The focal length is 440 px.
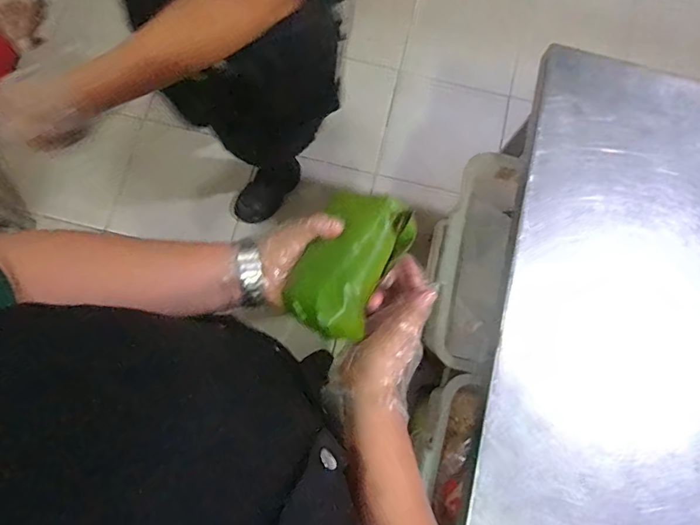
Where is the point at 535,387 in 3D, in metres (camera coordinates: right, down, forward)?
(0.235, 0.158, 0.558)

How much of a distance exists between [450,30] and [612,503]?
196.9cm

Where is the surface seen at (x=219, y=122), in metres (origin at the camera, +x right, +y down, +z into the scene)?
(-0.316, -0.338, 1.066)

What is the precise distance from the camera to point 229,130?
1075 mm

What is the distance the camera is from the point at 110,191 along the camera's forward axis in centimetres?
168.3

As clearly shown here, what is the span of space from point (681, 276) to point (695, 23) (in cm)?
185.1

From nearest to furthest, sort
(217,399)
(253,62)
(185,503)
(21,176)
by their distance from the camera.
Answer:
(185,503) < (217,399) < (253,62) < (21,176)

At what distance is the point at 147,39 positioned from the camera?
0.444m

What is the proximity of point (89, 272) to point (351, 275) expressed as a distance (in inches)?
8.87

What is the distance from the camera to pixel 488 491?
1.729 ft

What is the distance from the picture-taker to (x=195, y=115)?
1031 mm

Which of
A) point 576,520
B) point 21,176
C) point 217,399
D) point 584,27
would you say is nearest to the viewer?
point 217,399

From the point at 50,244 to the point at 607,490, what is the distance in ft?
2.145

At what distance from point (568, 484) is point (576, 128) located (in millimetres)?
481

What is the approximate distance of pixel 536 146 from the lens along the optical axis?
0.623 meters

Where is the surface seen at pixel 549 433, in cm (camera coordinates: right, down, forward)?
(24.9, 21.3, 54.9)

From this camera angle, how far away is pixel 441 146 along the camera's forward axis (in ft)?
5.775

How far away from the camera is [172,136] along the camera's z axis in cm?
163.7

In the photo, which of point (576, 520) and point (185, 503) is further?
point (576, 520)

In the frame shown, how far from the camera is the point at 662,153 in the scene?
2.106 feet

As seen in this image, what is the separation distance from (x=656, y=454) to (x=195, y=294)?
1.906 feet

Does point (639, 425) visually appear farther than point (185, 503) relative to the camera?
Yes

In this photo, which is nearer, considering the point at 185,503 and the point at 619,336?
the point at 185,503
